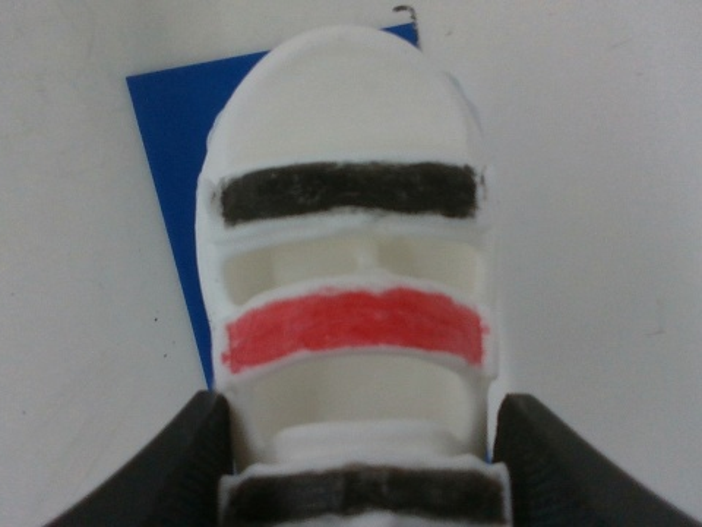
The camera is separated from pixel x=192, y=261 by 23 centimeters.
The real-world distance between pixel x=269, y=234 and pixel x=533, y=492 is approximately 6 centimeters.
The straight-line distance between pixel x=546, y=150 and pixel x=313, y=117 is 16 centimeters.
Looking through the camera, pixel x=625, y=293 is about 26 centimeters away.
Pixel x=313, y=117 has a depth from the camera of 11 centimeters.
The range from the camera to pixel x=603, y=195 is 25 centimeters.
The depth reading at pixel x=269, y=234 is 11 centimeters.
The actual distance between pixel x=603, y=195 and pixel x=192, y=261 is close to 15 centimeters.
